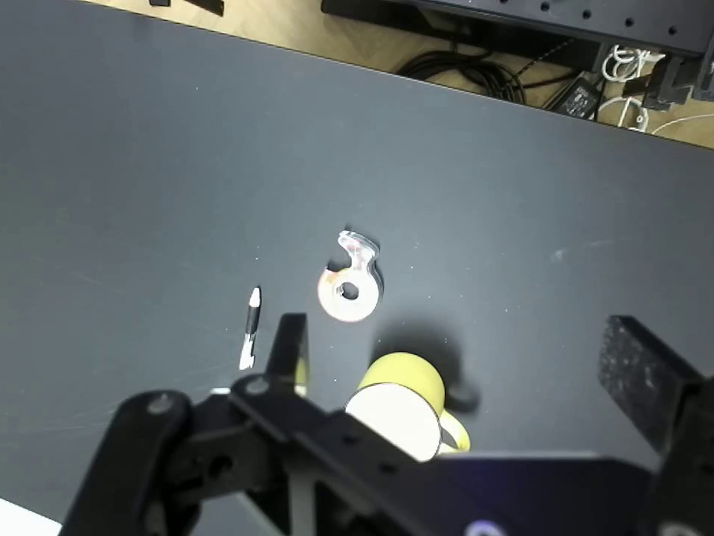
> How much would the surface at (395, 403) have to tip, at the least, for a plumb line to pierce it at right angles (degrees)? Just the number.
6
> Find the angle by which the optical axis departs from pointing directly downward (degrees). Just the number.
22
